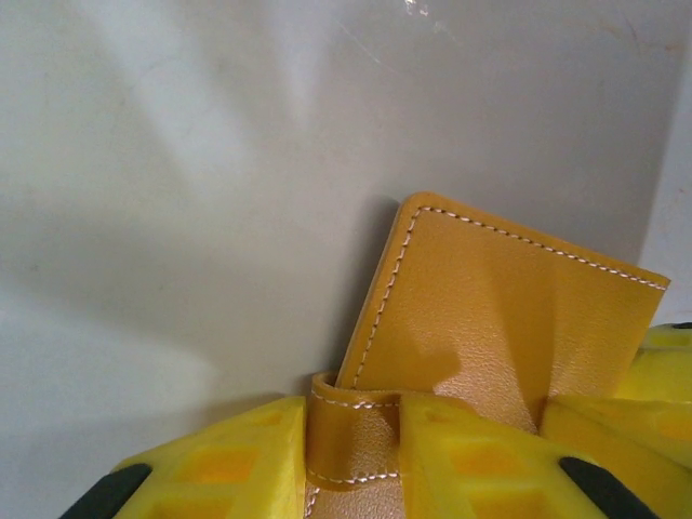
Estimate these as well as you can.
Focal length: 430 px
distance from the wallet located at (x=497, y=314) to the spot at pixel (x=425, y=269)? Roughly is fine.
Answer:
0.02 m.
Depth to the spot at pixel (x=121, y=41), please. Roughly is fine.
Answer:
0.06 m.
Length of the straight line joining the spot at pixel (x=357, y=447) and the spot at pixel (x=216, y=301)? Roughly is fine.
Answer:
0.04 m.
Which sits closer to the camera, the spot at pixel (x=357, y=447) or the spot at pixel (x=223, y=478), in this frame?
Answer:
The spot at pixel (x=223, y=478).
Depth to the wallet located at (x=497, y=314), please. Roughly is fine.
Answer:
0.09 m.
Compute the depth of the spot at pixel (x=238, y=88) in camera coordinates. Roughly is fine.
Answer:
0.07 m.
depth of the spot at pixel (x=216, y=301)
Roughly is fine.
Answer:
0.08 m.
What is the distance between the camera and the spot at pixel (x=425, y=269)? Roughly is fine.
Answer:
0.09 m.
